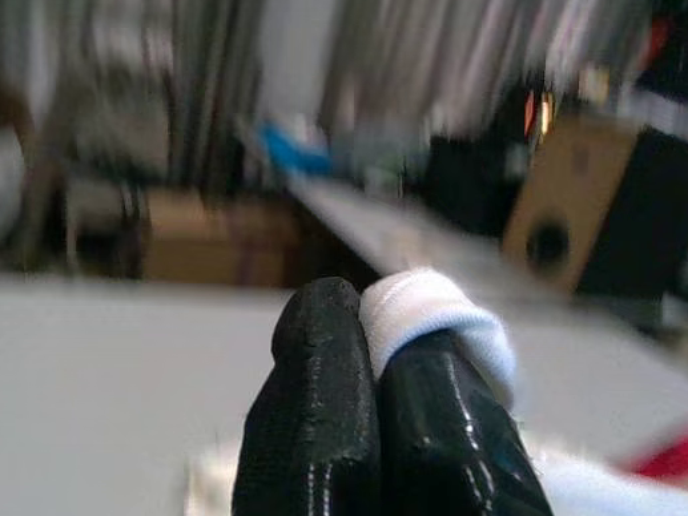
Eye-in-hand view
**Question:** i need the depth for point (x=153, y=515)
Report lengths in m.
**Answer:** 0.366

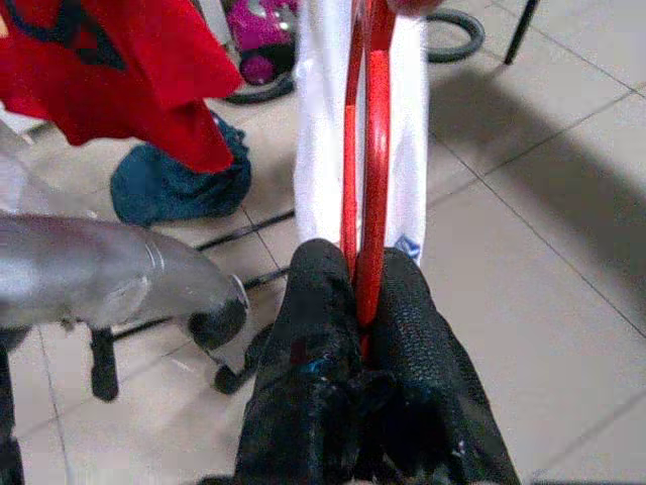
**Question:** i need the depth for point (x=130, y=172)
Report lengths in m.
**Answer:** 1.100

